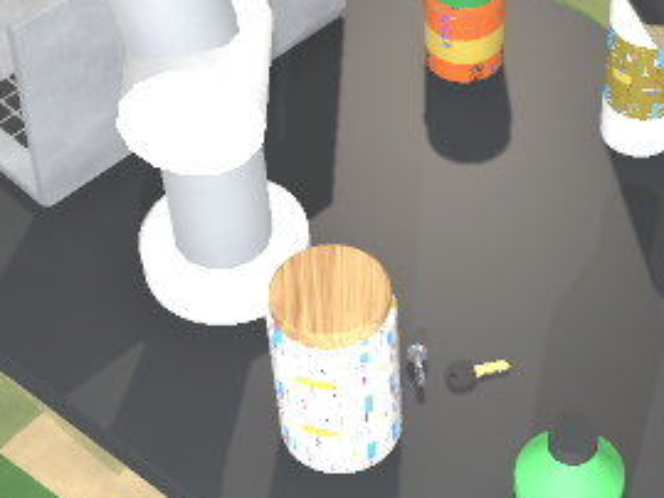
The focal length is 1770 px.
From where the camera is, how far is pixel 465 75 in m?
1.42

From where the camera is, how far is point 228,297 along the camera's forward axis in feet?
4.13

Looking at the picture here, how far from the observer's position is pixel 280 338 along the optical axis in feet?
3.62

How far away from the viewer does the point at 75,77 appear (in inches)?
50.55

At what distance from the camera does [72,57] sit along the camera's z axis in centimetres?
126.7

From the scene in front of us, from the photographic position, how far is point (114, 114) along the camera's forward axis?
1.35 m
